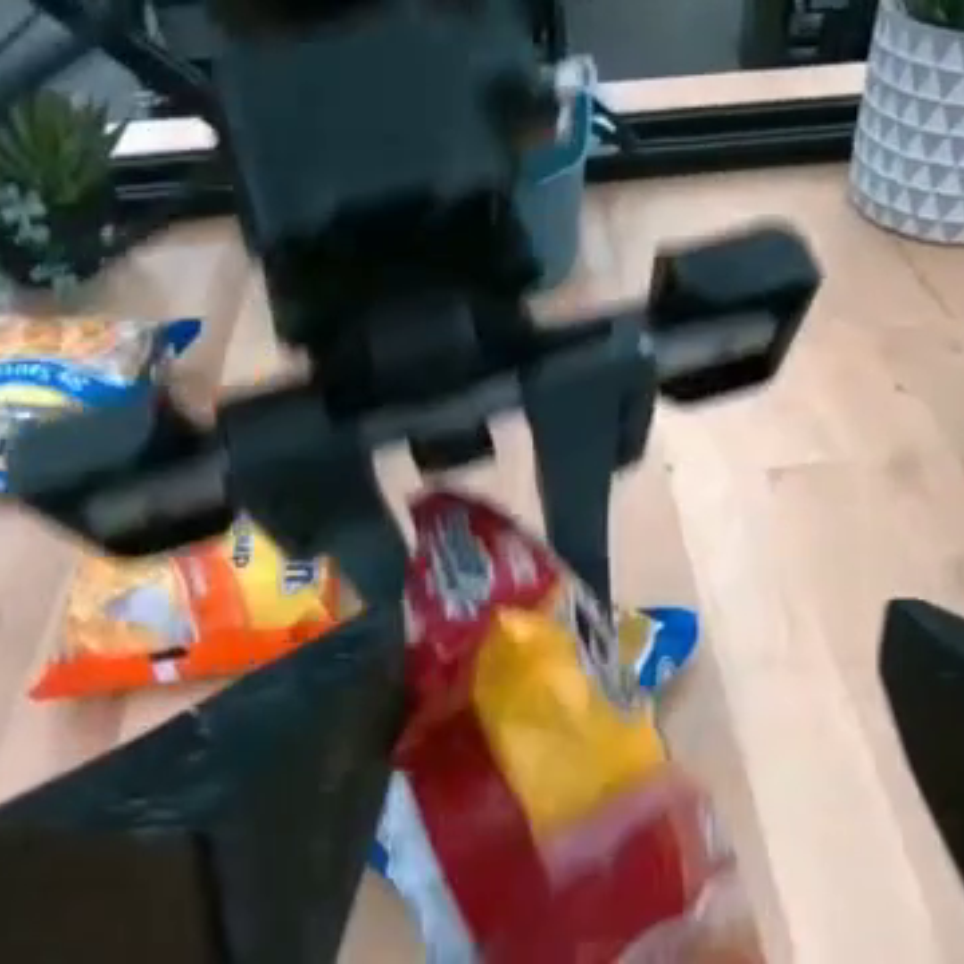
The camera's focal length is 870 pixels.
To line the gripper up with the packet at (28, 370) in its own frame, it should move 28.3 cm to the left and 4.3 cm down.
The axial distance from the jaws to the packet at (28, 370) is 33.8 cm.
